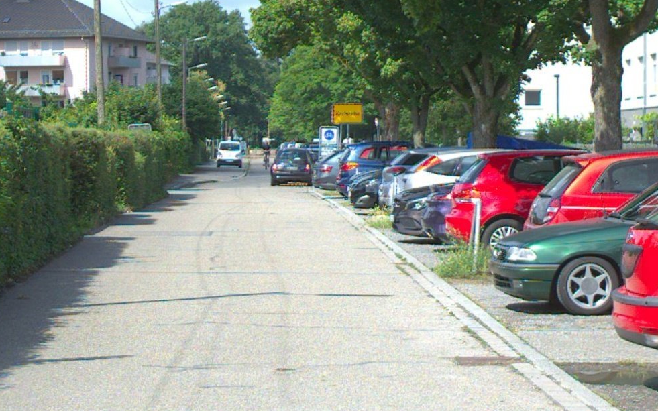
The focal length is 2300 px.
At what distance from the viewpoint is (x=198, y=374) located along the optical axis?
15720mm

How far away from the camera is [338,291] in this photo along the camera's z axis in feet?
80.2

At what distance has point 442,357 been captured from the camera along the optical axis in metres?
17.3

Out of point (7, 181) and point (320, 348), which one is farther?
point (7, 181)

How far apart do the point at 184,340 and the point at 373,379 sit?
10.8 feet

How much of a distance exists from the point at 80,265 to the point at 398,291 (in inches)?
213

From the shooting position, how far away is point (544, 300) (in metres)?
21.5

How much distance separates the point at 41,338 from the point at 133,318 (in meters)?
2.37

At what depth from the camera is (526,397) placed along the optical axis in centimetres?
1444

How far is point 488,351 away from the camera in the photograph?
17780mm

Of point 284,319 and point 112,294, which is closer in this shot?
point 284,319

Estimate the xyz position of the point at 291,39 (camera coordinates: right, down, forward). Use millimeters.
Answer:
(-1150, -5051, 70297)

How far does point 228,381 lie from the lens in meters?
15.3

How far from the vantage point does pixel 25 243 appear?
25.5 meters

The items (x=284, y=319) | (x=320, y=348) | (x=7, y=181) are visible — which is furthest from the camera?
(x=7, y=181)

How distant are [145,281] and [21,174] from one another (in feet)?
6.22

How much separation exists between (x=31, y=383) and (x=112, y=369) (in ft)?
3.77

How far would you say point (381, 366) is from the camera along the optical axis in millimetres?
16443

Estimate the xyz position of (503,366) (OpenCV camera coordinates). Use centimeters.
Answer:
(126, 116, 1663)

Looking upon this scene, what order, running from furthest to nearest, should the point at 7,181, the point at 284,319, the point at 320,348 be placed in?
the point at 7,181, the point at 284,319, the point at 320,348

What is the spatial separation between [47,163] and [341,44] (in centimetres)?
4146

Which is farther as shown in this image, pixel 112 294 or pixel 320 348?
pixel 112 294

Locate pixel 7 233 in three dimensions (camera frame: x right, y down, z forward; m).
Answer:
(-3.21, 0.28, 22.88)
